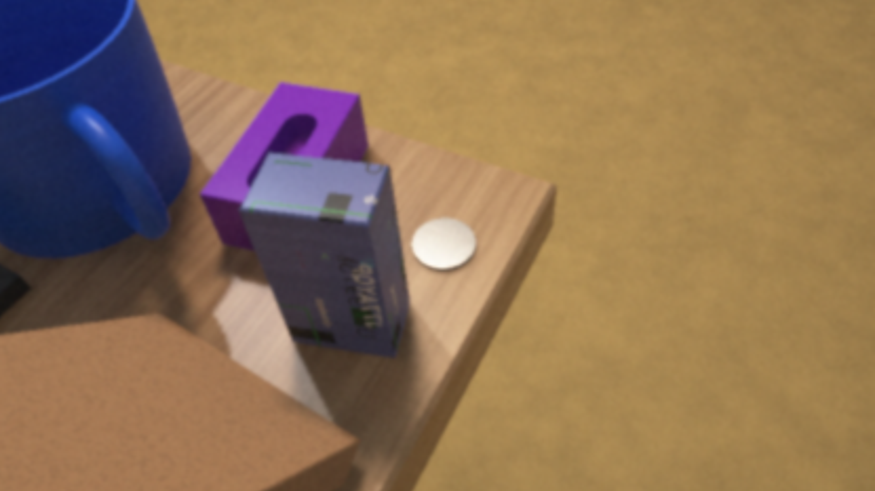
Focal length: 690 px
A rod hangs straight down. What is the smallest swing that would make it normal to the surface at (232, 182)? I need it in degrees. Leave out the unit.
0
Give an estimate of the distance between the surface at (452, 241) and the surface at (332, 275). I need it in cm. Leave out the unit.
7.2
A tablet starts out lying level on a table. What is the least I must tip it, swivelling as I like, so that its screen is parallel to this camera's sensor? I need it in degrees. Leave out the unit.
39
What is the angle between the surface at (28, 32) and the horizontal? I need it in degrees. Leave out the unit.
87
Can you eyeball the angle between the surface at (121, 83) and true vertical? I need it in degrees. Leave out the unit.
2
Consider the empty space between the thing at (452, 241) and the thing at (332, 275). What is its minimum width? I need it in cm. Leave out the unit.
1.7
